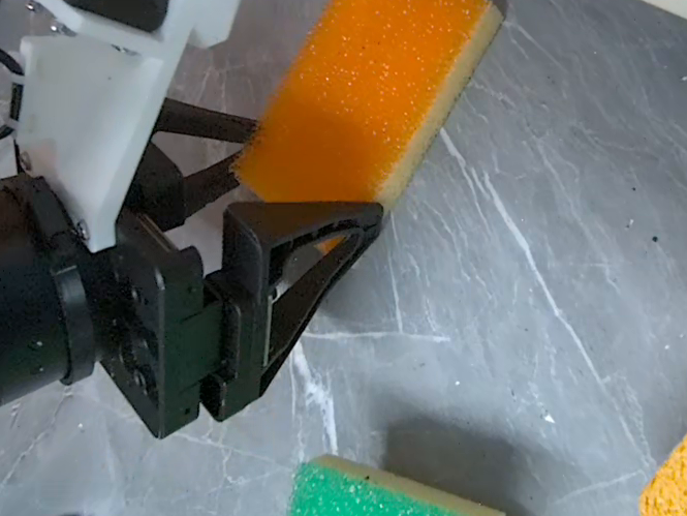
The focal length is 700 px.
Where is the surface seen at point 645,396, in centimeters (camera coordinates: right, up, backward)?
(10.1, -4.3, -22.7)

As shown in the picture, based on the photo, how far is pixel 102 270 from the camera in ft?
0.737

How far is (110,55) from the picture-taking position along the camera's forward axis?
0.209 m

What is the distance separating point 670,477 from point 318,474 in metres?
0.111

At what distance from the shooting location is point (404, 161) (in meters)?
0.272

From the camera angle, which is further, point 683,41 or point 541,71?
point 541,71

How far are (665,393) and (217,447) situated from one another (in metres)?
0.186

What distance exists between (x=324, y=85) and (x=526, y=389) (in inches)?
5.48

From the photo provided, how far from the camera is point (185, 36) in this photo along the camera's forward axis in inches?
7.84

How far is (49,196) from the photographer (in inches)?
8.82

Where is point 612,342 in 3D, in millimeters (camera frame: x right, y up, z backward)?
(93, -27, -234)

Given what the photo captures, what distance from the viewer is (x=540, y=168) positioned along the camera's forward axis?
255 millimetres

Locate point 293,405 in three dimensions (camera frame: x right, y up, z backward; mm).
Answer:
(-18, -54, -302)

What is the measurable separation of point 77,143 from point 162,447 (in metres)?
0.158

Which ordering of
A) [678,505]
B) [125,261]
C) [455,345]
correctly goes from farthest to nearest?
[455,345] → [125,261] → [678,505]

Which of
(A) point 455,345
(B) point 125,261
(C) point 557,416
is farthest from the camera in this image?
(A) point 455,345

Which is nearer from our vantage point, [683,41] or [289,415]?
[683,41]

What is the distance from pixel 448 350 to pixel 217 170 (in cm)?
12.7

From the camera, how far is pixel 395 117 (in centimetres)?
27.0

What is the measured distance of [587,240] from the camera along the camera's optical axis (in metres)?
0.242

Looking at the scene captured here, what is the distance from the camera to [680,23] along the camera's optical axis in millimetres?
231

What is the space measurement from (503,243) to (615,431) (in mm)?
73
